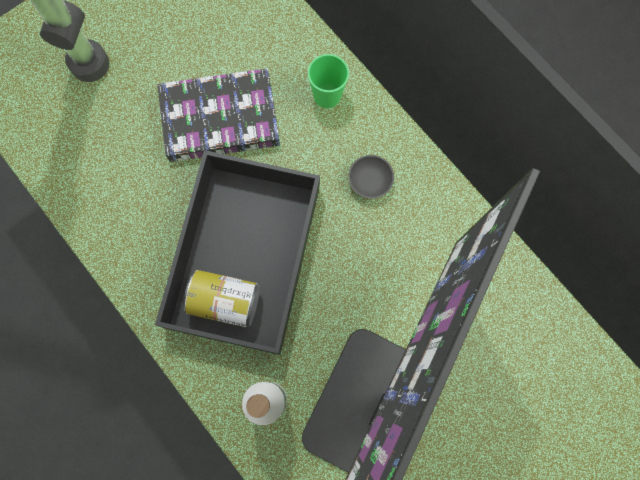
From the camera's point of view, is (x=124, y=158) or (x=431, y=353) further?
(x=124, y=158)

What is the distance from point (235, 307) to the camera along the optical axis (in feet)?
3.251

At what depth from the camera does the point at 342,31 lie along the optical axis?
4.997ft

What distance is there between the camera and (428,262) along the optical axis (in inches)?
42.82

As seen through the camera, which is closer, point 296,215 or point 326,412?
point 326,412

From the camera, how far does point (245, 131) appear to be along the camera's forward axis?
110.1 centimetres

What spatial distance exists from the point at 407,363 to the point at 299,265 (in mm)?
270

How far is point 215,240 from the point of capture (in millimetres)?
1088

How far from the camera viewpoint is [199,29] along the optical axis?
1.181 m

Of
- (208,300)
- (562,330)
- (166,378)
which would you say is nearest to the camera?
(208,300)

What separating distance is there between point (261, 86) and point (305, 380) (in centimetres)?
52.3

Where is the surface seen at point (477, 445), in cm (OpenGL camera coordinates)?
(25.8, -33.7, -102.1)

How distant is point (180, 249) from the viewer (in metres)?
1.011

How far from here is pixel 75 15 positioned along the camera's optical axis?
3.340 ft

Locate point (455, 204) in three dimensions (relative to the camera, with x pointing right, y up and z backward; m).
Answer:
(0.242, 0.063, -1.112)

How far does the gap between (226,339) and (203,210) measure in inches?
9.75

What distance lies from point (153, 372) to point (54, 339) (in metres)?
0.282

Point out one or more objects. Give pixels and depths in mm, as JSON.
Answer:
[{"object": "bottle", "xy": [264, 403], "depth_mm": 808}, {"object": "monitor", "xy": [418, 365], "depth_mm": 734}]
